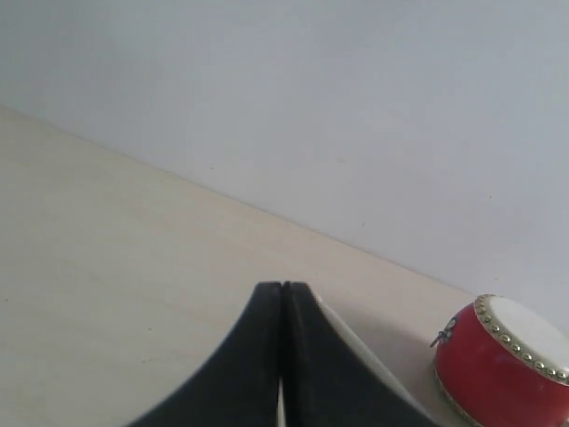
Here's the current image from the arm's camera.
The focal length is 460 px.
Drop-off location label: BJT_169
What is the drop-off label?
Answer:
It is BJT_169
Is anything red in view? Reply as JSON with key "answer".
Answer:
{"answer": "yes"}
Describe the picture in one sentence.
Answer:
A dark gripper reaches over a pale wooden surface, with a red, white-topped drum edged in metal studs at the lower right and a plain light wall behind.
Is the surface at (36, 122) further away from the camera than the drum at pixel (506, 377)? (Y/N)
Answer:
Y
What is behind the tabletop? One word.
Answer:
Wall
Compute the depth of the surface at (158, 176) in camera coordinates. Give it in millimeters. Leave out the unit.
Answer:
663
